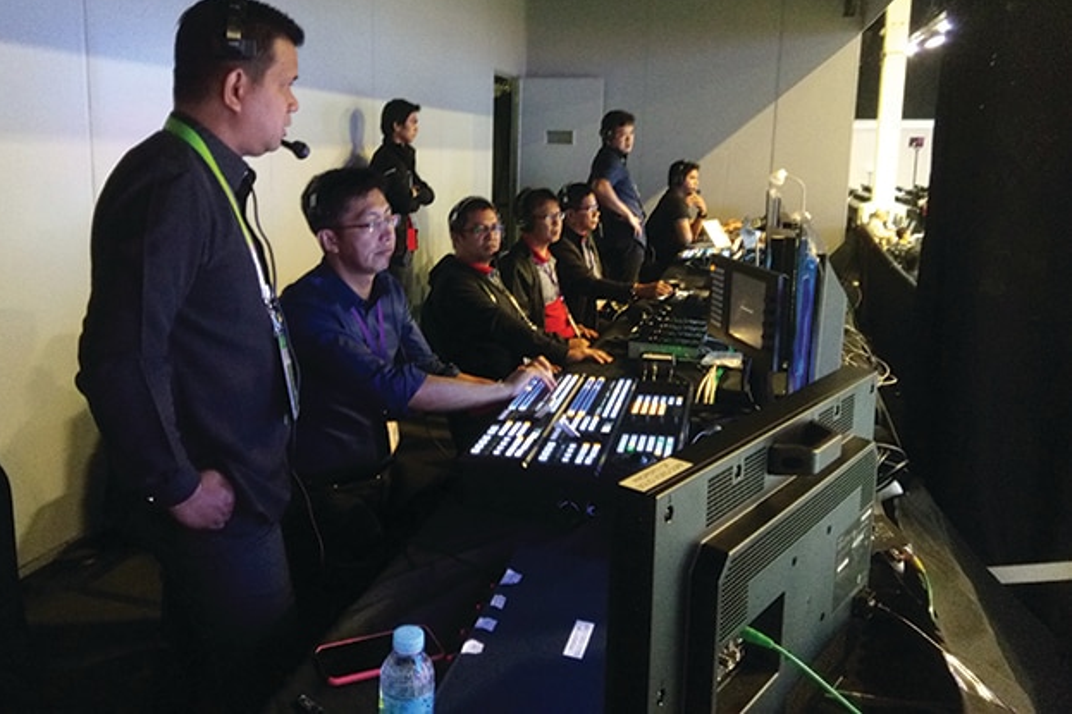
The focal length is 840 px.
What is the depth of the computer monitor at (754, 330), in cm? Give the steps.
Edges: (763, 267), (757, 404)
Real size ≈ 27.9 cm
Apparent size = sqrt((763 - 757)^2 + (404 - 267)^2) = 137 px
Distance from the camera = focal length * real size / apparent size = 840 * 27.9 / 137 = 171.1 cm
